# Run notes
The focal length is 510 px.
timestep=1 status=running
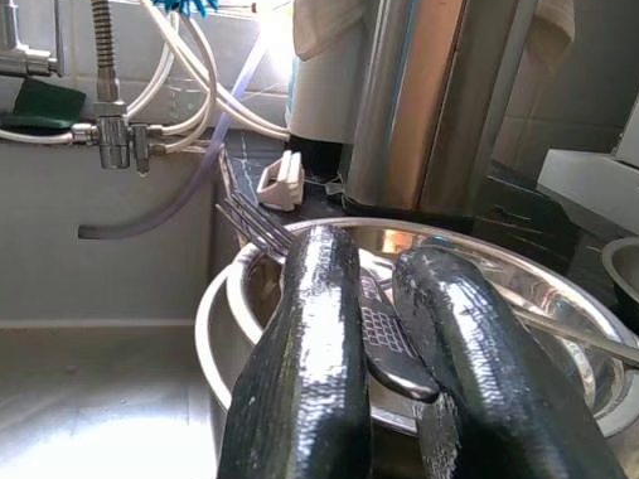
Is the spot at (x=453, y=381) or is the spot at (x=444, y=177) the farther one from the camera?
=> The spot at (x=444, y=177).
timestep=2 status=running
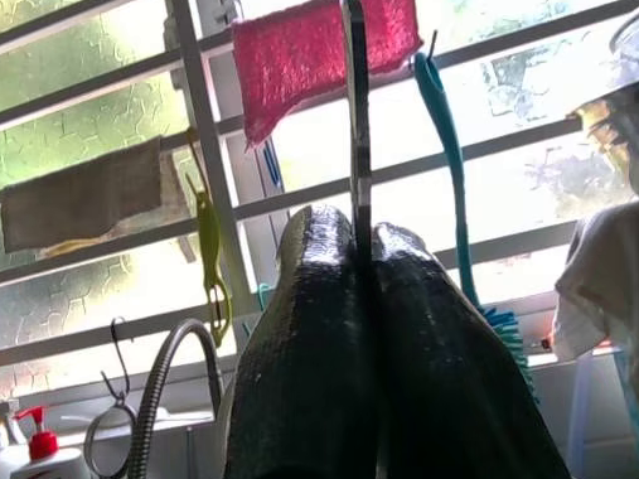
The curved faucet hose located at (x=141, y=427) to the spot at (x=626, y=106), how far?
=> 48.2 centimeters.
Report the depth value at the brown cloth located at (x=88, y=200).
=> 73.1 centimeters.
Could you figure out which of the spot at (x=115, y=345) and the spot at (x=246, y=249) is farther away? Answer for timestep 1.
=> The spot at (x=115, y=345).
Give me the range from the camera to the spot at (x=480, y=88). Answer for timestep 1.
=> 37.3 centimeters.
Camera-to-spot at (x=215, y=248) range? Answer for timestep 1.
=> 56.8 centimeters.
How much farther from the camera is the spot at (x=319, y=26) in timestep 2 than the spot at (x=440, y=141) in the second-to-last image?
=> 22.8 centimeters.
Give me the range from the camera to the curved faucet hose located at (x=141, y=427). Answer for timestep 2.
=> 38.6 centimeters.
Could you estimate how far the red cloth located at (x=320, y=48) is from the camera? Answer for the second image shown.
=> 61.3 centimeters.
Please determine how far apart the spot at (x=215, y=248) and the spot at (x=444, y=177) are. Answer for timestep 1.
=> 28.2 centimeters.
